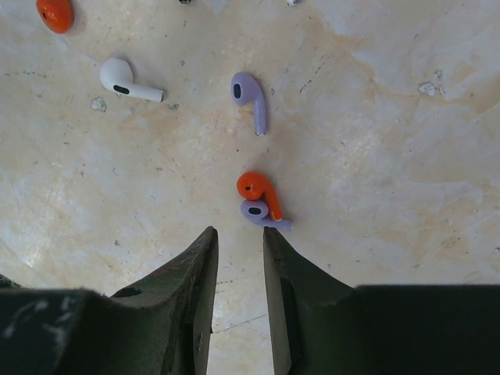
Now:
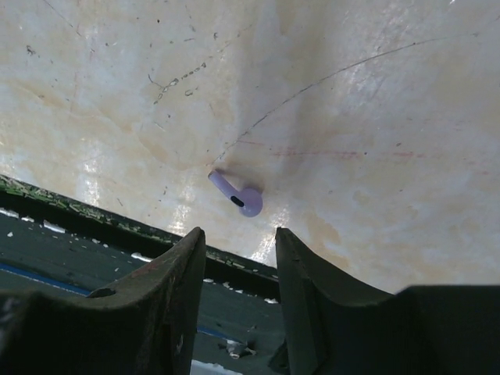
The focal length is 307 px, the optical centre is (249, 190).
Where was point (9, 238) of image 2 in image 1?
hidden
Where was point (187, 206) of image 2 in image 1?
hidden
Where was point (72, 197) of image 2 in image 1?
hidden
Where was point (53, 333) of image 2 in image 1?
on the gripper
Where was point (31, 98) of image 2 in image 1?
[102, 265]
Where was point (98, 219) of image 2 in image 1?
hidden
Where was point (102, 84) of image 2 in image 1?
hidden
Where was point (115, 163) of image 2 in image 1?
hidden
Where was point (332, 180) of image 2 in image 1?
hidden
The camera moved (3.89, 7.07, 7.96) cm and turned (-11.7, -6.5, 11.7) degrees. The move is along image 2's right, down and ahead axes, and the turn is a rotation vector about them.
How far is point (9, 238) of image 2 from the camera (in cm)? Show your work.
Same point in image 1: hidden, so can't triangulate
Depth ~ 21.7 cm
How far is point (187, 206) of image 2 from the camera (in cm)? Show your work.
Same point in image 1: hidden, so can't triangulate
Depth ~ 17.9 cm
